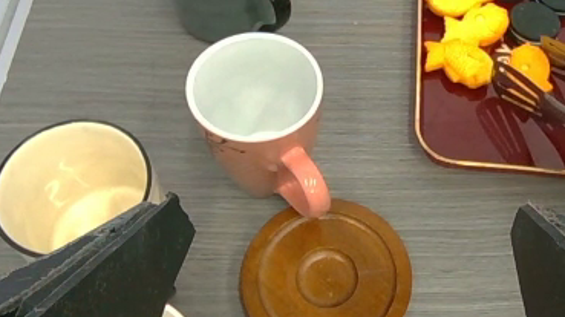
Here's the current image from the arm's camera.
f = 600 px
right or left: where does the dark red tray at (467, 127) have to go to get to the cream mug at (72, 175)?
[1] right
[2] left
[2] left
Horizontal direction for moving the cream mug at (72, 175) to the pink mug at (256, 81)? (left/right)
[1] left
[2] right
[2] right
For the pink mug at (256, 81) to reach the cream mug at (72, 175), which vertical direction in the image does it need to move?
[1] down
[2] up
[1] down
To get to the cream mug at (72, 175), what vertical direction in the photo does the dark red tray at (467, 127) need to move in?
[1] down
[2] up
[1] down
